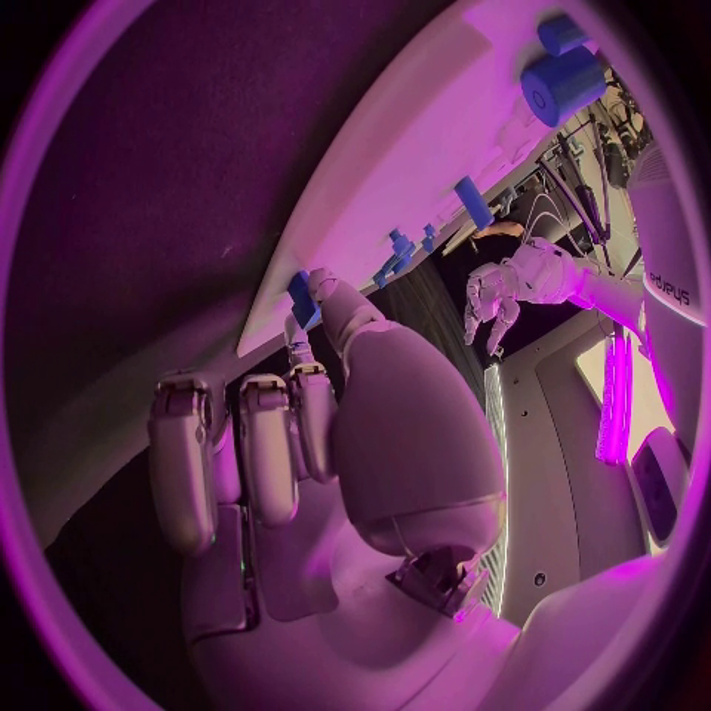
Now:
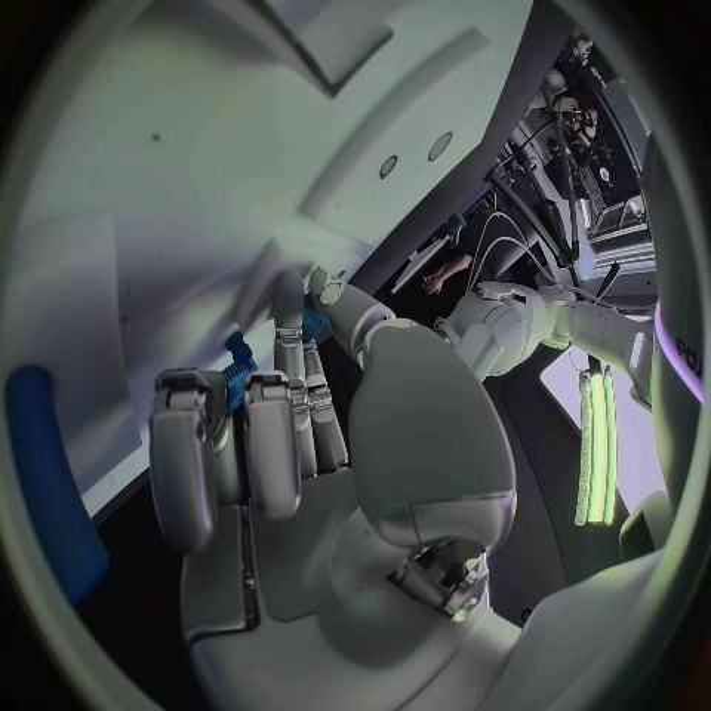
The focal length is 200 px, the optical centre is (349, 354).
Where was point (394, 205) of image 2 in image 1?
[489, 183]
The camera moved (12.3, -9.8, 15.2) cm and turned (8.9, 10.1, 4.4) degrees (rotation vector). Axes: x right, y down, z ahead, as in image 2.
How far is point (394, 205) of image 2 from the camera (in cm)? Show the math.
Same point in image 1: (489, 183)
Lens distortion: too large to triangulate
Depth ≈ 13.7 cm
